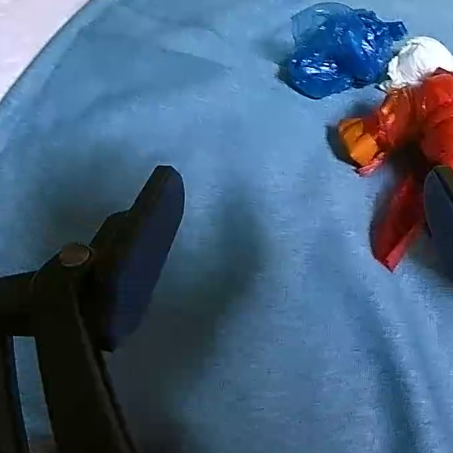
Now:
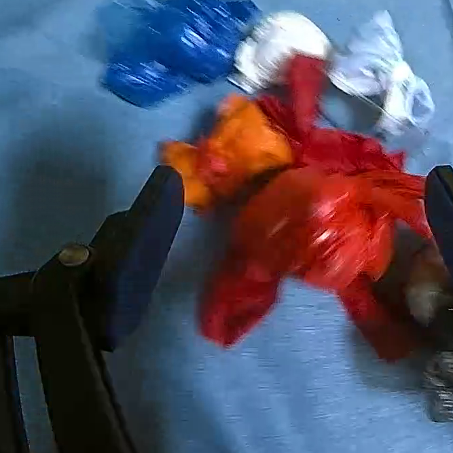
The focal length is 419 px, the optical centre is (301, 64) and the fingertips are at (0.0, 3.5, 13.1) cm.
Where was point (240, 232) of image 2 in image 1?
[400, 187]
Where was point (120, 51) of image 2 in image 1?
[302, 48]
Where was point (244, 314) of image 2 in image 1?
[407, 243]
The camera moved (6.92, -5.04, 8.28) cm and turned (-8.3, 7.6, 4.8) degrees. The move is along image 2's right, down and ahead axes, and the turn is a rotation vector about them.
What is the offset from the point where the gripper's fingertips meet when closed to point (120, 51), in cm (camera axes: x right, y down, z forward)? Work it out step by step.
Same point in image 1: (302, 48)
Lens distortion: too large to triangulate
Depth by eye ≈ 23.5 cm
Right of the camera ≈ -10.9 cm
Down from the camera ≈ -0.8 cm
Offset = (right, down, depth) - fingertips = (-10.9, -0.8, 23.5) - (0.0, 3.5, 13.1) = (-10.9, -4.3, 10.4) cm
Would the fingertips close on that exact spot? no
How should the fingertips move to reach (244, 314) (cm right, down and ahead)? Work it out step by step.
Same point in image 1: (407, 243)
Lens distortion: too large to triangulate
Depth by eye ≈ 17.5 cm
Right of the camera ≈ -2.7 cm
Down from the camera ≈ 12.1 cm
Offset = (right, down, depth) - fingertips = (-2.7, 12.1, 17.5) - (0.0, 3.5, 13.1) = (-2.7, 8.6, 4.4) cm
Would the fingertips close on that exact spot? no
